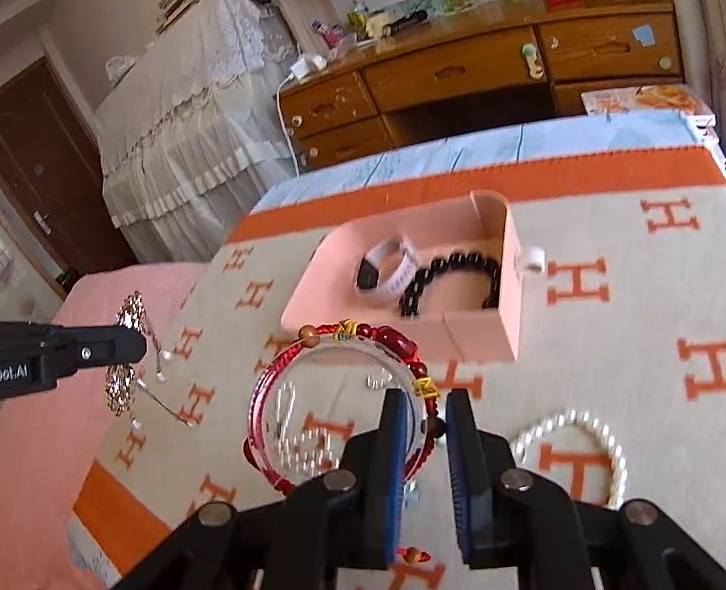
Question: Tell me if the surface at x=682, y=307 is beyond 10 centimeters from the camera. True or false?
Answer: True

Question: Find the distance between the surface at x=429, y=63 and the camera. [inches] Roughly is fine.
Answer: Maybe 37 inches.

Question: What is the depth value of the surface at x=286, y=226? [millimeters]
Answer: Roughly 561 millimeters from the viewpoint.

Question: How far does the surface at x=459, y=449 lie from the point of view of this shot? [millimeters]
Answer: Estimated at 89 millimeters.

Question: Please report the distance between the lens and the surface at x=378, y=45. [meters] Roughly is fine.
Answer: Around 1.13 meters.

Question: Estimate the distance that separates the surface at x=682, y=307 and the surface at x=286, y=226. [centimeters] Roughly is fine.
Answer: Roughly 49 centimeters.

